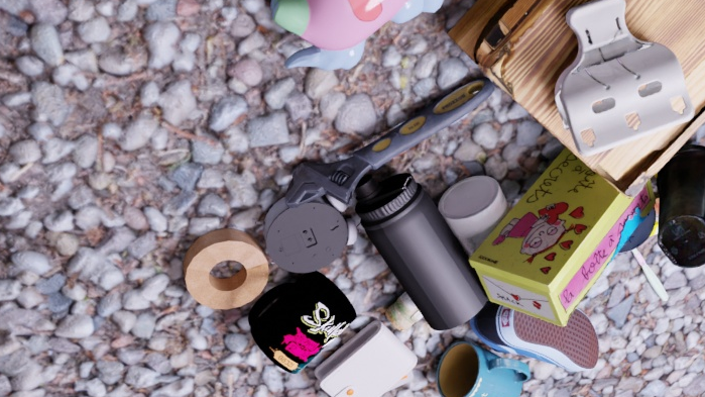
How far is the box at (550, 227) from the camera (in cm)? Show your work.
Edge pixels: (649, 183), (530, 315)
Real size across the view: about 21.1 cm
Apparent size = sqrt((649 - 530)^2 + (315 - 183)^2) = 178 px
Focal length: about 930 px
Depth = focal length * real size / apparent size = 930 * 21.1 / 178 = 110.2 cm
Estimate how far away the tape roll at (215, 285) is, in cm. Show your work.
Edge pixels: (182, 267), (269, 267)
Real size across the view: about 10.1 cm
Apparent size = 269 - 182 = 87 px
Depth = focal length * real size / apparent size = 930 * 10.1 / 87 = 108.0 cm
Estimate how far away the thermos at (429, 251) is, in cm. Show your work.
Edge pixels: (378, 182), (472, 318)
Real size across the view: about 19.4 cm
Apparent size = sqrt((472 - 378)^2 + (318 - 182)^2) = 165 px
Depth = focal length * real size / apparent size = 930 * 19.4 / 165 = 109.3 cm
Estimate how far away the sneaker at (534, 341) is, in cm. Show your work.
Edge pixels: (472, 331), (598, 343)
Real size across the view: about 17.8 cm
Apparent size = sqrt((598 - 472)^2 + (343 - 331)^2) = 127 px
Depth = focal length * real size / apparent size = 930 * 17.8 / 127 = 130.3 cm
